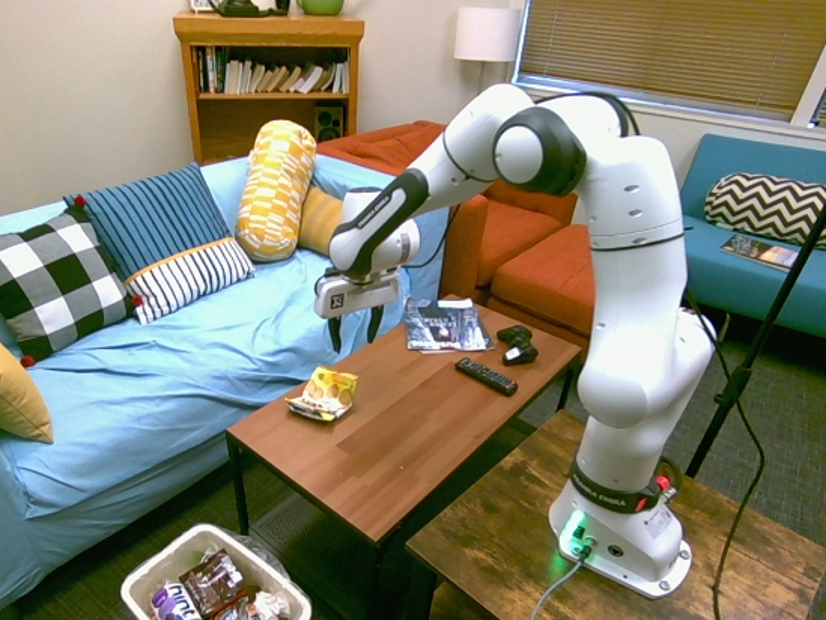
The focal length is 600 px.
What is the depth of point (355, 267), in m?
1.041
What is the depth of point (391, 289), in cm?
128.3
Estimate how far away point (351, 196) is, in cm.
112.0
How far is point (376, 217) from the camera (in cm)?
97.3
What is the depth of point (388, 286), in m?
1.274
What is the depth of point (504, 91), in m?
0.812
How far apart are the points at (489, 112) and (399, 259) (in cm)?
33.8
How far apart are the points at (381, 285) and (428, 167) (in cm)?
38.5
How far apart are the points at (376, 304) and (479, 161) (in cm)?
48.1
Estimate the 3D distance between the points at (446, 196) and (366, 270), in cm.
20.3
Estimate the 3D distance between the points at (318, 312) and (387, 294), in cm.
16.7
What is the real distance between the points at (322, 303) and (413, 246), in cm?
21.8
